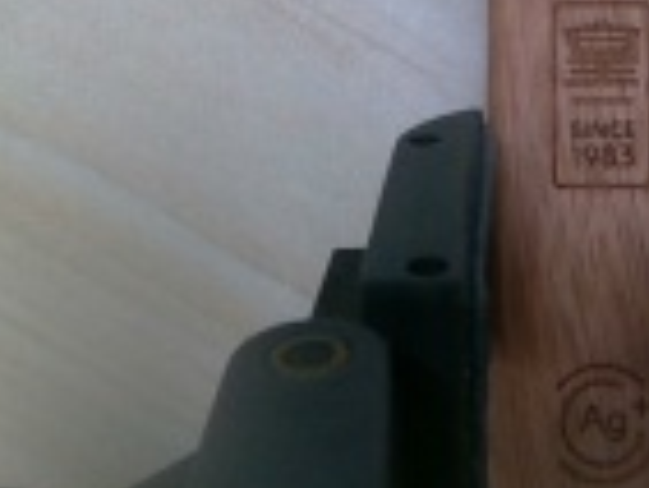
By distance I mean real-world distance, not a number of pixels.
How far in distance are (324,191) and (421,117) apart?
0.045 ft

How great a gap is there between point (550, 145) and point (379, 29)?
0.037 meters

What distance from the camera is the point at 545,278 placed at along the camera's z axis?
8.4 centimetres

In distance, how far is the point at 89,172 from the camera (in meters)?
0.124

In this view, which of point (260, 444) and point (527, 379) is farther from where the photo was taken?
point (527, 379)

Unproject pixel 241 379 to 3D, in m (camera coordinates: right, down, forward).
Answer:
(-0.005, 0.009, 0.068)

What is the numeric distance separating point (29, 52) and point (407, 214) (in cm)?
6.7

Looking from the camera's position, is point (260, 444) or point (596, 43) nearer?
point (260, 444)

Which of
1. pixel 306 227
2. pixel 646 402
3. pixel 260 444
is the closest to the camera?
pixel 260 444

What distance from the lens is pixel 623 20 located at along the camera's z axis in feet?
0.276

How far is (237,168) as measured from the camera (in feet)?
0.390

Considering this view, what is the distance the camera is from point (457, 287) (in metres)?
0.068

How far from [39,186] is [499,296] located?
63 mm

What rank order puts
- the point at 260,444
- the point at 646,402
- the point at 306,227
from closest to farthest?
1. the point at 260,444
2. the point at 646,402
3. the point at 306,227

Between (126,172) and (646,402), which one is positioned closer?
(646,402)

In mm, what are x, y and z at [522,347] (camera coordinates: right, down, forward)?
(17, 9, 85)

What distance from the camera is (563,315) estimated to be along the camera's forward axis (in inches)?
3.30

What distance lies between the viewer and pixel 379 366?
0.067 meters

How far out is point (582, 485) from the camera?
8.3 cm

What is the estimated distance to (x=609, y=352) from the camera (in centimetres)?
8.3

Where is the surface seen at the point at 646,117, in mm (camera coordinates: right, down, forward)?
(28, -11, 83)

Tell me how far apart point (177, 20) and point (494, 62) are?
0.156 feet
